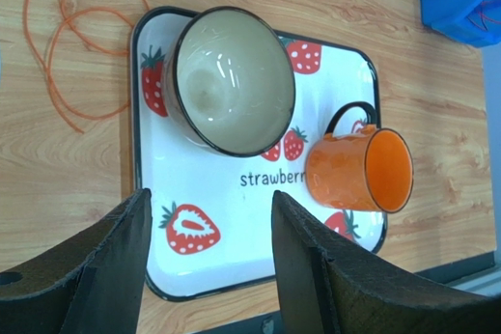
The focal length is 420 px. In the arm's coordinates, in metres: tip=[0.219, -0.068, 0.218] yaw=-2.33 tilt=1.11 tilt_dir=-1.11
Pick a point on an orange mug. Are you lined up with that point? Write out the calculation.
Orange mug: pixel (360, 163)
Going straight down, the gripper lands at: (56, 198)
Offset right in the picture: about 0.273 m
Offset up in the picture: about 0.038 m
Picture right, in the arm's axes = (cos(yaw), sin(yaw)) = (cos(-2.33), sin(-2.33)) = (-0.688, -0.725)
Picture up, in the arm's axes = (-sin(yaw), cos(yaw)) = (0.725, -0.688)
Move = offset right * picture right + offset up * picture up = 0.273 * (-0.688, -0.725) + 0.038 * (0.725, -0.688) = (-0.160, -0.224) m
Target = tip + move = (0.219, -0.068) + (-0.160, -0.224) = (0.059, -0.292) m
Length of the move = sqrt((-0.160)^2 + (-0.224)^2) = 0.275 m
Lined up (within 0.02 m)? 0.275 >= 0.02, so no
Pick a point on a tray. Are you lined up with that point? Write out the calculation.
Tray: pixel (211, 188)
Going straight down, the gripper lands at: (56, 198)
Offset right in the picture: about 0.147 m
Offset up in the picture: about 0.011 m
Picture right, in the arm's axes = (cos(yaw), sin(yaw)) = (cos(-2.33), sin(-2.33)) = (-0.688, -0.725)
Picture up, in the arm's axes = (-sin(yaw), cos(yaw)) = (0.725, -0.688)
Move = offset right * picture right + offset up * picture up = 0.147 * (-0.688, -0.725) + 0.011 * (0.725, -0.688) = (-0.093, -0.114) m
Target = tip + move = (0.219, -0.068) + (-0.093, -0.114) = (0.126, -0.182) m
Length of the move = sqrt((-0.093)^2 + (-0.114)^2) = 0.147 m
Lined up (within 0.02 m)? 0.147 >= 0.02, so no
